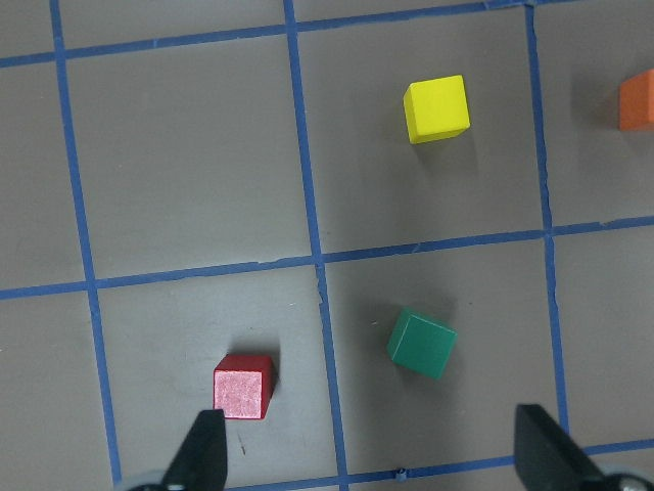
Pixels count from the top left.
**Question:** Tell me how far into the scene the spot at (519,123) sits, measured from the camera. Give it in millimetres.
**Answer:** 487 millimetres

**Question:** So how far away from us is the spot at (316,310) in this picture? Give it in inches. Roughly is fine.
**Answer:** 20 inches

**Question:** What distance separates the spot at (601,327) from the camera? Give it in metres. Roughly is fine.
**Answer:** 0.50 metres

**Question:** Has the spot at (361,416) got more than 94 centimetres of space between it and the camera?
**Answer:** No

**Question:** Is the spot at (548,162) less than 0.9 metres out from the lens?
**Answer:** Yes

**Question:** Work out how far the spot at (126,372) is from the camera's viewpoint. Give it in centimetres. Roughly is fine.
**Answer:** 50 centimetres

